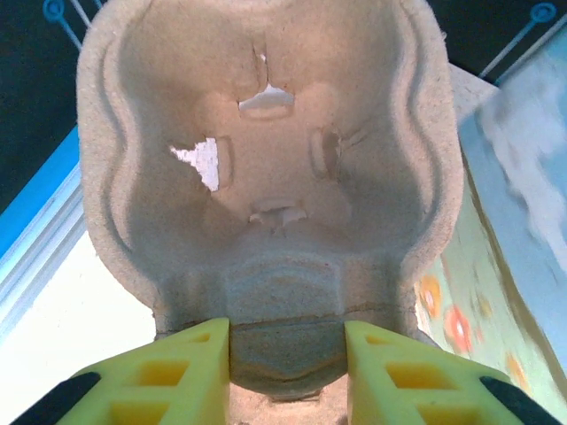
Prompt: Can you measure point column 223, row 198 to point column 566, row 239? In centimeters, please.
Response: 15.1 cm

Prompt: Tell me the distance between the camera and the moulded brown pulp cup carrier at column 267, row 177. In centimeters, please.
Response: 14.3 cm

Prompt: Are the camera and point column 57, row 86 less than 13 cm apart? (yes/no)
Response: No

